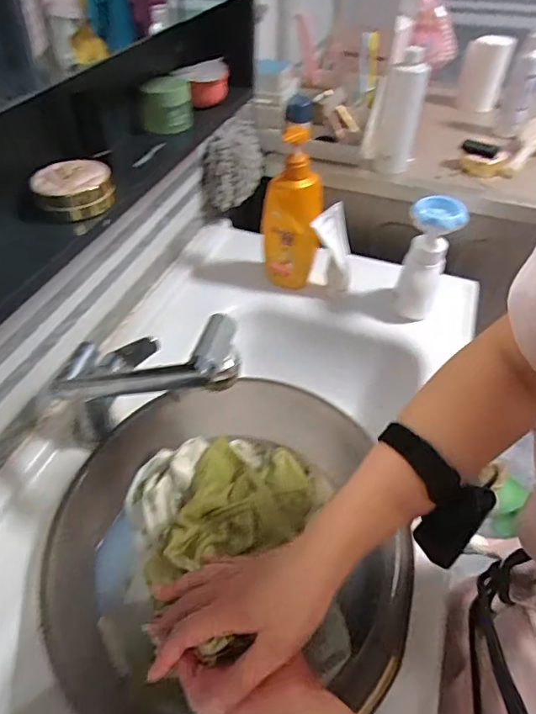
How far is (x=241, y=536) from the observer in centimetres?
50.1

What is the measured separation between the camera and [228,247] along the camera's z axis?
36.01 inches

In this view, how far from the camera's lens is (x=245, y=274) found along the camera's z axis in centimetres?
86.3

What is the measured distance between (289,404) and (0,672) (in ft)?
1.371

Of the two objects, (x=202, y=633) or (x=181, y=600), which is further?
(x=181, y=600)

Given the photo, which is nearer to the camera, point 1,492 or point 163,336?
point 1,492

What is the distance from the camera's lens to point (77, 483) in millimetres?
558

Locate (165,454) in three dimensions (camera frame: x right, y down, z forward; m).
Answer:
(-0.140, 0.129, 0.634)

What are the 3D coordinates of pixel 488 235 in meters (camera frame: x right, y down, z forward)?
(0.394, -0.221, 0.859)

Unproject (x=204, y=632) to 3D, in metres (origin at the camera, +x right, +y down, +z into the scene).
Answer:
(-0.048, 0.199, 0.354)

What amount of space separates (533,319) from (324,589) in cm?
23.9

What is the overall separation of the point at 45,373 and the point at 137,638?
12.44 inches

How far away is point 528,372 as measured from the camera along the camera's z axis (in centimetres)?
36.9

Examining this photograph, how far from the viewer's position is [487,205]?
2.761 feet

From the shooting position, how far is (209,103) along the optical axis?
0.633 meters

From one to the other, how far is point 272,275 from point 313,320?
114 millimetres

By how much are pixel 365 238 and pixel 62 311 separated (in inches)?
22.26

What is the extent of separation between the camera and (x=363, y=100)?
34.68 inches

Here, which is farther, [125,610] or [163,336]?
[163,336]

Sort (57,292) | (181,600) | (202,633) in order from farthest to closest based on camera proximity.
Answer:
(57,292) → (181,600) → (202,633)

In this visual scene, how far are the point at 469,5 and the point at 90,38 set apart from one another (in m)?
1.372

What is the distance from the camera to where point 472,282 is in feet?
2.776

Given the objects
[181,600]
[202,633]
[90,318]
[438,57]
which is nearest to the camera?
[202,633]
